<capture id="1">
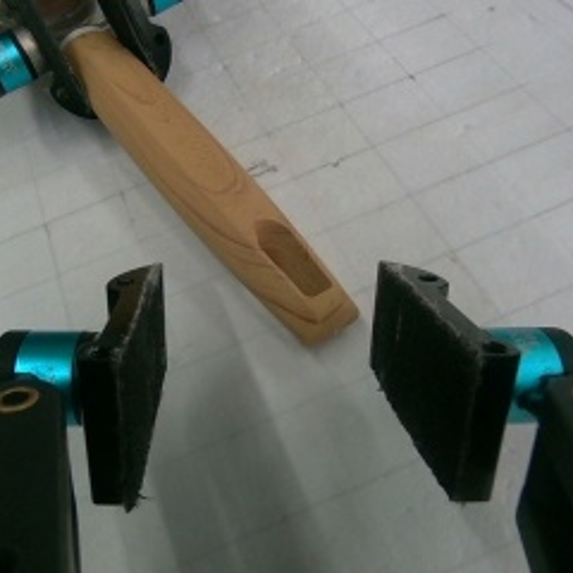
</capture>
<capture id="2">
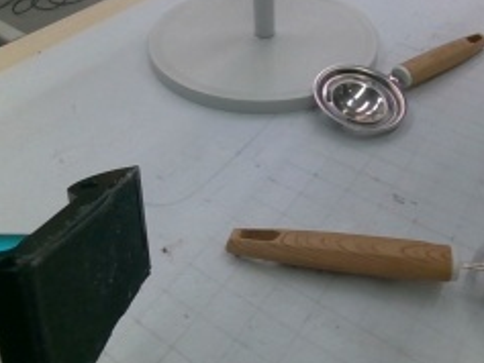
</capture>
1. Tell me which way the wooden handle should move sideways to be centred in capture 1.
right
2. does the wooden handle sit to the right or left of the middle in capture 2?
right
